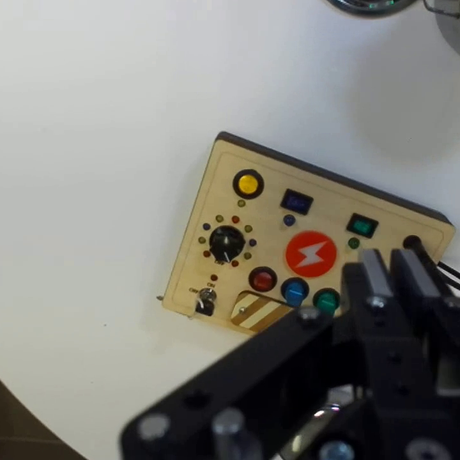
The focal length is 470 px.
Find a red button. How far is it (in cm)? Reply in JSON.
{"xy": [312, 246], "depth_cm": 36.0}
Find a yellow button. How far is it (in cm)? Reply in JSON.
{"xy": [249, 184], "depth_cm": 33.9}
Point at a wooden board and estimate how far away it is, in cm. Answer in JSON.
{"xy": [342, 197], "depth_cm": 34.6}
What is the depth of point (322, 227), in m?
0.35
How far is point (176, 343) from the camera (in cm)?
42.8
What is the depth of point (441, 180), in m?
0.37
